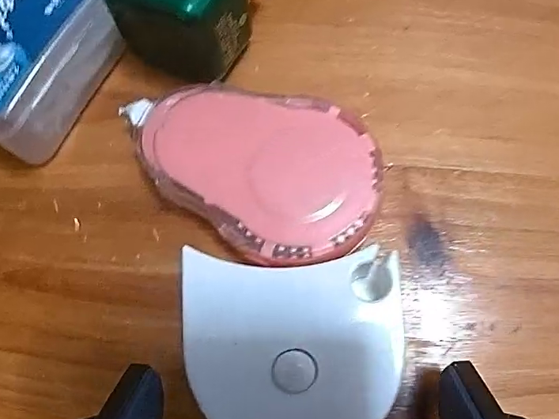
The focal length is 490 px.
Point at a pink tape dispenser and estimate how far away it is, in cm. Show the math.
Position in the image: (284, 175)
Opposite edges: (140, 160), (380, 194)
Size in the image = √((380 − 140)² + (194 − 160)²) = 242 px
Real size ≈ 6.4 cm
Depth = focal length × real size / size in the image = 490 × 6.4 / 242 = 13.0 cm
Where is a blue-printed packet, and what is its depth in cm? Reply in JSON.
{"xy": [24, 57], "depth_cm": 11.6}
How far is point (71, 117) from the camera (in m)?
0.141
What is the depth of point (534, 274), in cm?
12.9
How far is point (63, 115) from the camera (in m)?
0.137
